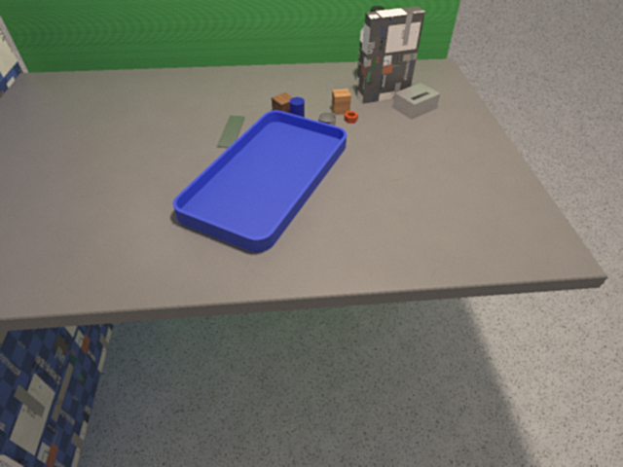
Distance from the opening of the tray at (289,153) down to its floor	0.9 inches
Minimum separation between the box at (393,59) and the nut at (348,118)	2.2 inches
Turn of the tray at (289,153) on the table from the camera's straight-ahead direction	26°
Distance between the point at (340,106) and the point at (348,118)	1.5 inches
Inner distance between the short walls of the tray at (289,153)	12.5 inches
